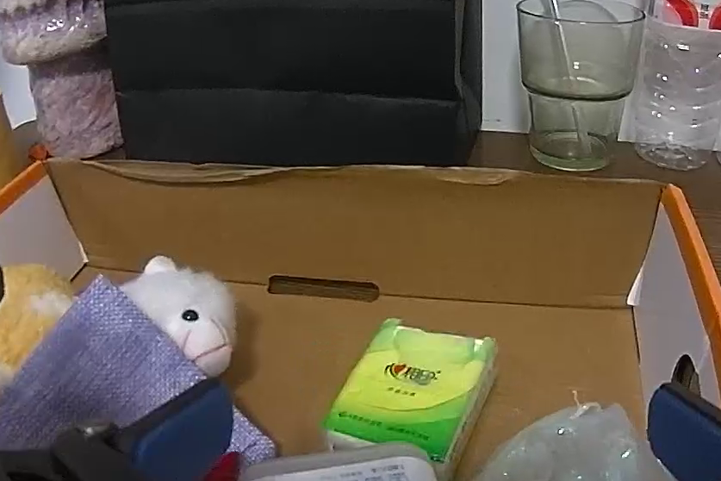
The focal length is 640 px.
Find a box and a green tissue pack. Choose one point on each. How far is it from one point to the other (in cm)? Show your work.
Box: pixel (592, 284), depth ~ 30.1 cm
Green tissue pack: pixel (419, 386), depth ~ 23.7 cm
Offset across the image ~ 8.7 cm
Depth offset = 30.1 - 23.7 = 6.4 cm
Distance = sqrt(offset across the image**2 + depth offset**2) = sqrt(8.7**2 + 6.4**2) = 10.8 cm
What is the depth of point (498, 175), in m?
0.278
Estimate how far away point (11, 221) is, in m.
0.280
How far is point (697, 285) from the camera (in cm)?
21.6
